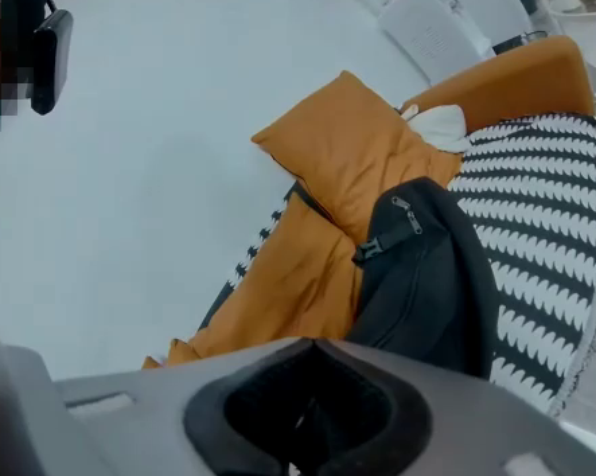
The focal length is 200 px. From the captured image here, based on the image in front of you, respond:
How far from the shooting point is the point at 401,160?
1.639ft

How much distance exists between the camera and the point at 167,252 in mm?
592

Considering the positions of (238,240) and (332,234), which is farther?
(238,240)

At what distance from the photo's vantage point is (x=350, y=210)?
535 mm

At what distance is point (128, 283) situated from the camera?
55.8 centimetres

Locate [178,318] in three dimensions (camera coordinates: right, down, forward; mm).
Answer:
(-413, 272, 617)

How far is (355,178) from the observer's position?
515 millimetres

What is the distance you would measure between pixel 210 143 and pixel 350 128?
441mm

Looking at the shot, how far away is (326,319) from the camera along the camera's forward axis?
440 millimetres

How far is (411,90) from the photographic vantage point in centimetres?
78.4

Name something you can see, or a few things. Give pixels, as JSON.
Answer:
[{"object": "seat", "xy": [541, 231]}]

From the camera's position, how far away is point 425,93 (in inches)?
20.67

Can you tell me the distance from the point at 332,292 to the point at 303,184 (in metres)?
0.330

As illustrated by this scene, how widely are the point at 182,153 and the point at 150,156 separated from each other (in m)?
0.108

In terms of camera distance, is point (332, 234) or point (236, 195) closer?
point (332, 234)

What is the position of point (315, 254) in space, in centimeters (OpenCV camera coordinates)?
(4.3, 4.2, 49.6)

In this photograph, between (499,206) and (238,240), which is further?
(238,240)

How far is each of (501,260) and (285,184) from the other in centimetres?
61.9
